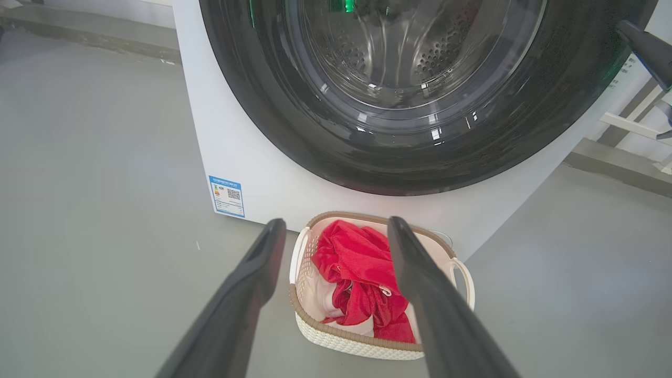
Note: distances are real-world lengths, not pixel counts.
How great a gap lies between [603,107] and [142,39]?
4.693 ft

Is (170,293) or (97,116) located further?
(97,116)

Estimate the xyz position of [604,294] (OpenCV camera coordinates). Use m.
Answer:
(0.705, 0.294, 0.627)

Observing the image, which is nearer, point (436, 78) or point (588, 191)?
point (436, 78)

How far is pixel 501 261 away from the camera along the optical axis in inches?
25.70

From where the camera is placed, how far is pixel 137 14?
1071 mm

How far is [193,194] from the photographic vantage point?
63.9cm

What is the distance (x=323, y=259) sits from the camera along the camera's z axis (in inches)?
18.89

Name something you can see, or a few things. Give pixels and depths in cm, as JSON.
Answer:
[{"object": "washing machine door", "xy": [273, 105], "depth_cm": 34.9}]

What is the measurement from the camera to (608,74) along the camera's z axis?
248 mm

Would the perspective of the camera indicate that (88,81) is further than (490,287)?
Yes

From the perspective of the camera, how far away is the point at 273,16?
30.5 cm

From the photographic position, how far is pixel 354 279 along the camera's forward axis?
0.41 m

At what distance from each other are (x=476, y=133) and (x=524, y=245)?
570 mm

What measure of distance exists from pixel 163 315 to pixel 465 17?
645 millimetres

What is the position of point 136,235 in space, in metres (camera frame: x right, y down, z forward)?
(-0.432, 0.114, 0.533)

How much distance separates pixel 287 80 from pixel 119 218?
52.1 centimetres

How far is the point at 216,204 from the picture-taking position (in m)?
0.57
